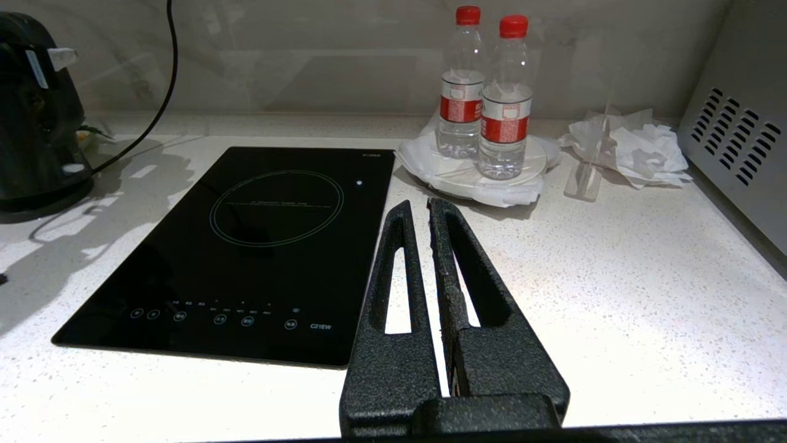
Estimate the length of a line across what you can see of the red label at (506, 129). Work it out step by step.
Physical size: about 5.6 cm
Endpoints: (481, 129), (526, 130)
Size in pixels = sqrt((526 - 481)^2 + (130 - 129)^2) = 45 px
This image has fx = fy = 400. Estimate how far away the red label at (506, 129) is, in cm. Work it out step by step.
Depth = focal length * physical size / size in pixels = 400 * 5.6 / 45 = 49.8 cm
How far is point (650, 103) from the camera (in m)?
0.65
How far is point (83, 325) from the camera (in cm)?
39.9
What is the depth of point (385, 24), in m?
0.62
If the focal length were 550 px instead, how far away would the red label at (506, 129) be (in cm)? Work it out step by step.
Depth = focal length * physical size / size in pixels = 550 * 5.6 / 45 = 68.4 cm
